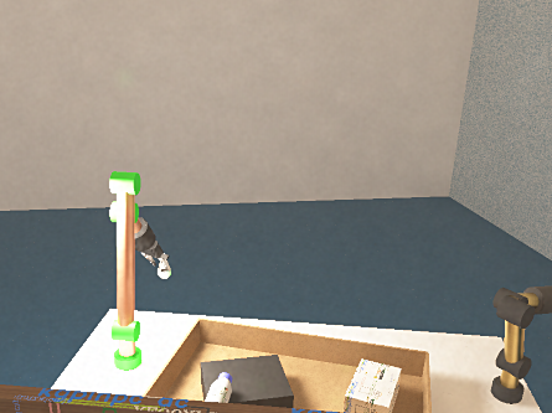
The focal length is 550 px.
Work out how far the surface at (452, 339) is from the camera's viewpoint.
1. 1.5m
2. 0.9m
1.
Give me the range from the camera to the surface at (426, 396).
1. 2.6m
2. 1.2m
2.
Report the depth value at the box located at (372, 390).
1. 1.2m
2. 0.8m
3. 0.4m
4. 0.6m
1.
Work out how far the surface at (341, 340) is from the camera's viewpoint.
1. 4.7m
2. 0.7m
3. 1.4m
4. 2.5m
3.
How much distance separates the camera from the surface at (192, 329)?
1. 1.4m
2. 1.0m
1.
